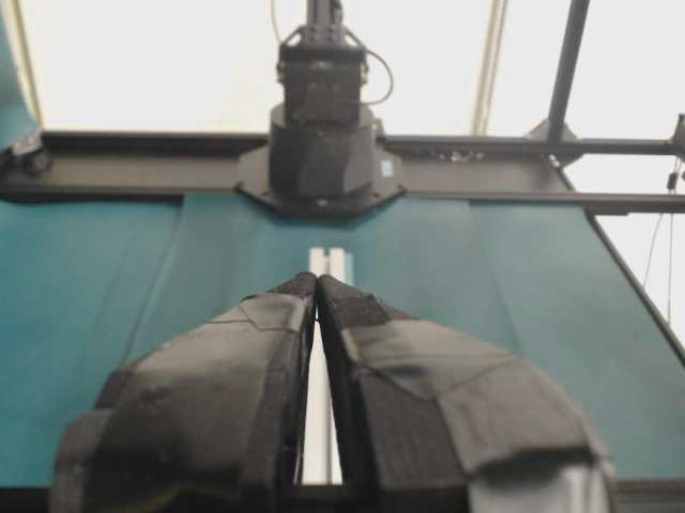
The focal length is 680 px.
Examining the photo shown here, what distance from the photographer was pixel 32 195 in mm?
693

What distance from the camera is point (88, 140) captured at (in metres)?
0.791

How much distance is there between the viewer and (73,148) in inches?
31.20

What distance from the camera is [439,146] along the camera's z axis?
0.809m
